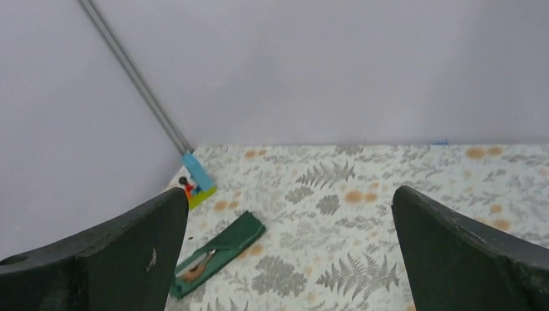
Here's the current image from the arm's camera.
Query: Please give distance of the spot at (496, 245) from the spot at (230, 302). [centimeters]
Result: 72.4 centimeters
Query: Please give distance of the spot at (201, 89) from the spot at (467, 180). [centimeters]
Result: 72.7 centimeters
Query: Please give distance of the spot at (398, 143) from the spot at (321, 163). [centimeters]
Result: 20.5 centimeters
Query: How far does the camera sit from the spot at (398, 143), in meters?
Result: Depth: 0.904 meters.
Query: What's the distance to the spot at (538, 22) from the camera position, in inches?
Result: Maybe 23.6 inches.
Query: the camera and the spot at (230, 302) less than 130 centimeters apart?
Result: yep
